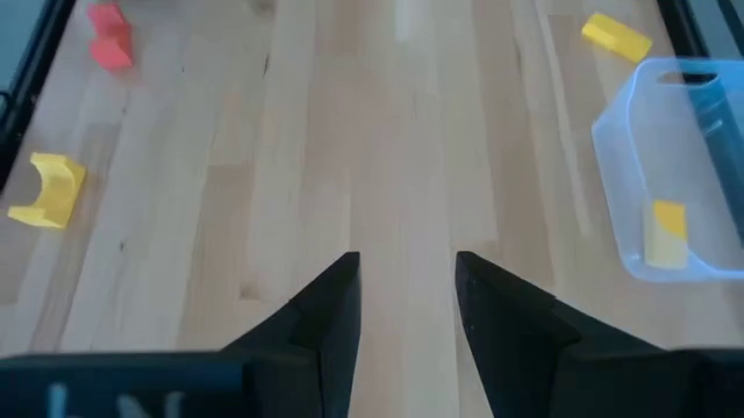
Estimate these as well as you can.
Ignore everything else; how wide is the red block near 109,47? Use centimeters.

3.7

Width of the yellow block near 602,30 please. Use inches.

1.3

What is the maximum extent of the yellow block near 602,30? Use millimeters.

74

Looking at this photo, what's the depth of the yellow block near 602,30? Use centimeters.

43.9

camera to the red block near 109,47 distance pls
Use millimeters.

384

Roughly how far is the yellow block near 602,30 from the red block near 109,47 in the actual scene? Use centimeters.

54.3

